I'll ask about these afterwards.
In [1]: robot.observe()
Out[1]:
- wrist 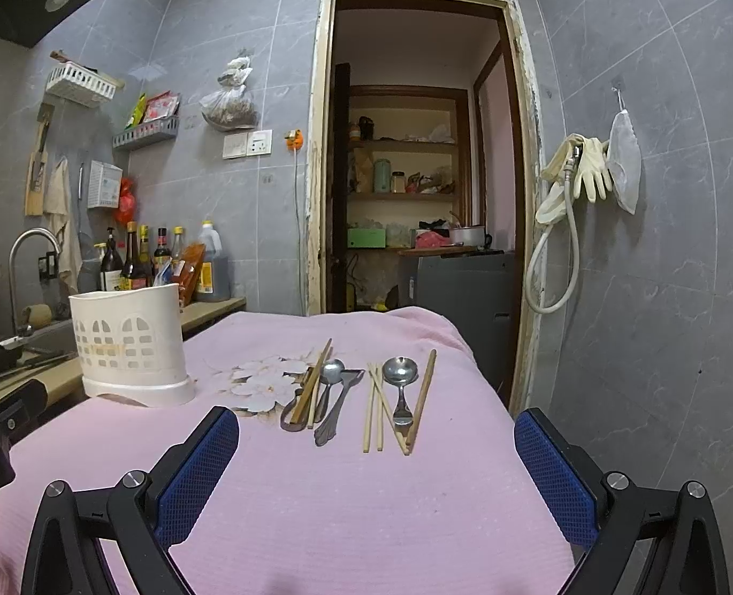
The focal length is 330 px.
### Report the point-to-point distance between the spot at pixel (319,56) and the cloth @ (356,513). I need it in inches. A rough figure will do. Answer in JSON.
{"value_in": 48}

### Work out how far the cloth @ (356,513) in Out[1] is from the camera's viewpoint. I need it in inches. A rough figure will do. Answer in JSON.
{"value_in": 7}

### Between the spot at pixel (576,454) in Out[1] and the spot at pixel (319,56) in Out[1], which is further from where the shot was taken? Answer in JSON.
{"value": "spot at pixel (319,56) in Out[1]"}

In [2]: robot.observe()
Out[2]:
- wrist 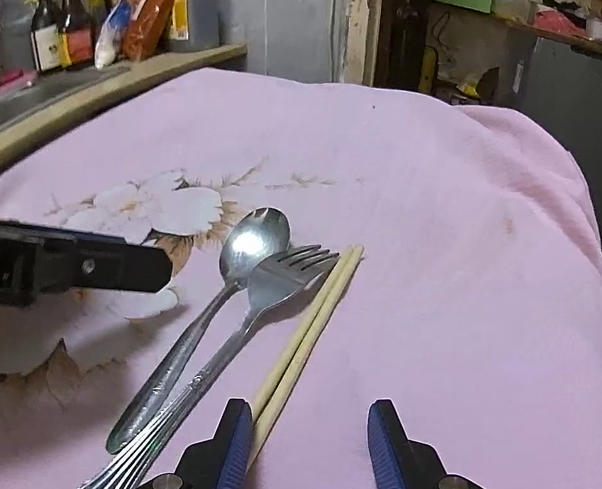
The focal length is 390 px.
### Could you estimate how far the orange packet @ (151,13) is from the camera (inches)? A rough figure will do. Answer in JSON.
{"value_in": 25}

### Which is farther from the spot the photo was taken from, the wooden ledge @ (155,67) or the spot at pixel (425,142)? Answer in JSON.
{"value": "wooden ledge @ (155,67)"}

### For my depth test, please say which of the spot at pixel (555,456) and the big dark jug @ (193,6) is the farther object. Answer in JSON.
{"value": "big dark jug @ (193,6)"}

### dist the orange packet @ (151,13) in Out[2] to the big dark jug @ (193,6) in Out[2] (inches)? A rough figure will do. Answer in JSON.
{"value_in": 3}

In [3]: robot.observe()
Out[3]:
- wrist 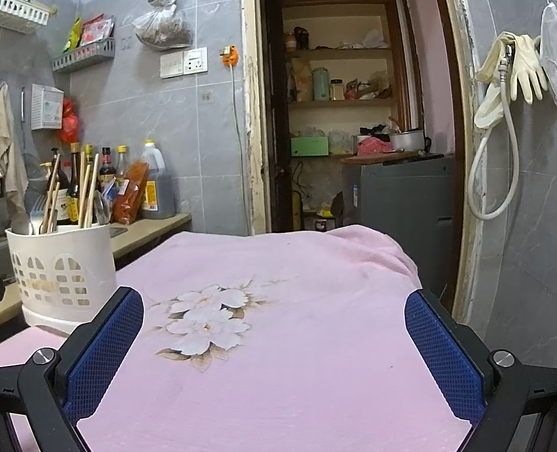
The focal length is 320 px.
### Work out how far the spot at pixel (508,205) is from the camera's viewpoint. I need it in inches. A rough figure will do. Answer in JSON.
{"value_in": 33}

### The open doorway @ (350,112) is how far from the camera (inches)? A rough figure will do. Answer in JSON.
{"value_in": 84}

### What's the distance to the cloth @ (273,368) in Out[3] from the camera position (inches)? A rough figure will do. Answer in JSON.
{"value_in": 11}

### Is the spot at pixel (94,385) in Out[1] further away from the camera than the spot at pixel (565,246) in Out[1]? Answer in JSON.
{"value": false}

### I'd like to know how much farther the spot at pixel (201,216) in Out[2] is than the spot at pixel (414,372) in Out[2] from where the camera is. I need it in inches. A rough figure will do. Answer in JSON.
{"value_in": 3}

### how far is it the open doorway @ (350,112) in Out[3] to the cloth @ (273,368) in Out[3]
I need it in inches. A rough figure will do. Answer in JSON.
{"value_in": 84}

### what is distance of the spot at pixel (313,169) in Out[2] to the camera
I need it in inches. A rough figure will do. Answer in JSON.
{"value_in": 11}

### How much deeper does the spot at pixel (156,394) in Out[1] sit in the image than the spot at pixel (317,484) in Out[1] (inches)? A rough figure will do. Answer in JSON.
{"value_in": 4}

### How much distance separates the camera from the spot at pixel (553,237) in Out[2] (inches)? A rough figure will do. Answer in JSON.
{"value_in": 8}

